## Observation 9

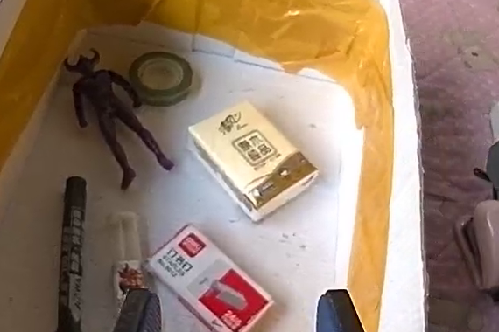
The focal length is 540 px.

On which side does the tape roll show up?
Left
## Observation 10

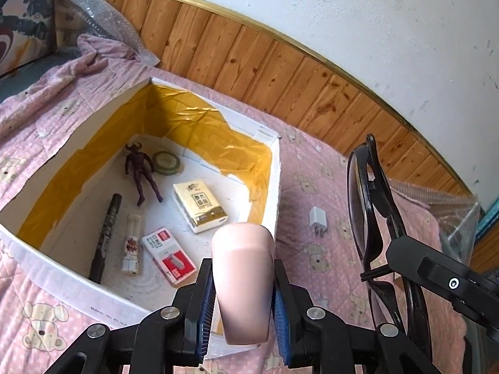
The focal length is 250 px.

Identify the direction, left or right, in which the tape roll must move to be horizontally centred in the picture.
Right
